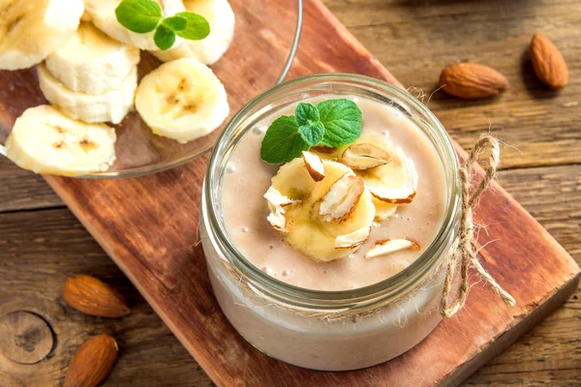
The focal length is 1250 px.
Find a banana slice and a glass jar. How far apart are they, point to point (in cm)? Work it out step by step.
Banana slice: at (59, 143), depth ≈ 43.9 cm
Glass jar: at (328, 312), depth ≈ 35.9 cm
Gap in the image plane ≈ 10.6 cm
Depth gap = 43.9 − 35.9 = 8.0 cm
Total distance = √(gap in the image plane² + depth gap²) = √(10.6² + 8.0²) = 13.3 cm
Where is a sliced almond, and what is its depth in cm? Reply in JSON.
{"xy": [390, 247], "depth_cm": 36.8}
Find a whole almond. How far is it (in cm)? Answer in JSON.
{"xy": [472, 80], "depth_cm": 48.0}
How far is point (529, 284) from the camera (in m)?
0.425
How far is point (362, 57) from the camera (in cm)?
46.4
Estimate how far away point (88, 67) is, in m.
0.435
